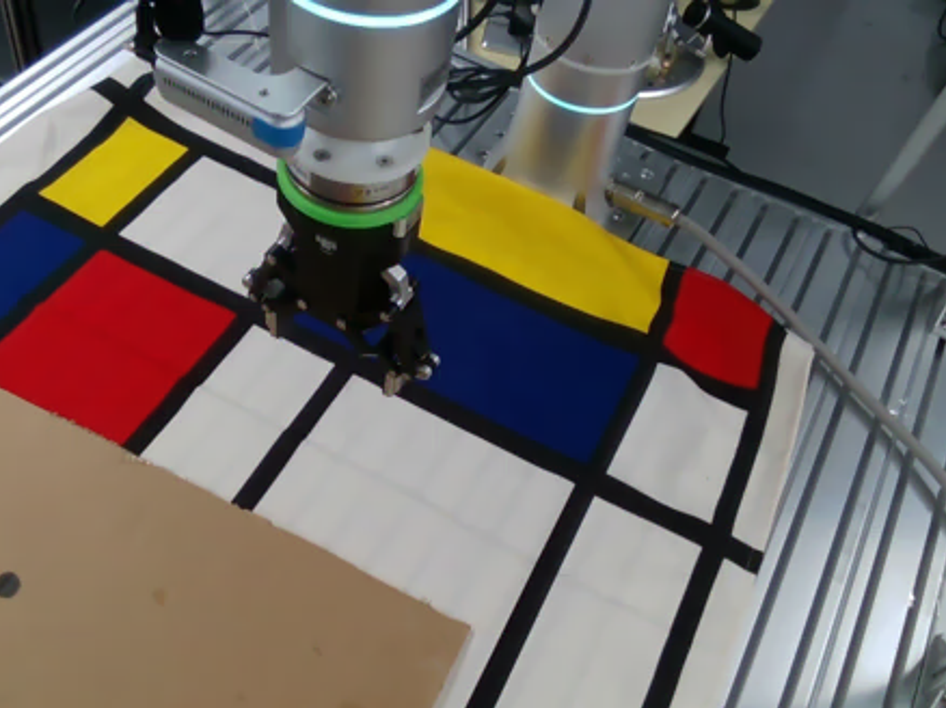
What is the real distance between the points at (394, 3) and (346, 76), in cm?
4.7
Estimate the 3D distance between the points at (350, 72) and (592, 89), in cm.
57.4
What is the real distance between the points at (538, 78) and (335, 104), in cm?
58.0
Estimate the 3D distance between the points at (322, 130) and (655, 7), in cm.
54.9
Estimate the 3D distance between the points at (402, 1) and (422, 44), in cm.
3.1
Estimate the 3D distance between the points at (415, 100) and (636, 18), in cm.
51.6
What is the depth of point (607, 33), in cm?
94.7
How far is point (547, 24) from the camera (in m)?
0.986
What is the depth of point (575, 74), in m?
0.989
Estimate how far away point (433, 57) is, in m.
0.497
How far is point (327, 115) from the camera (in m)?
0.511
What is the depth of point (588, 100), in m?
1.008
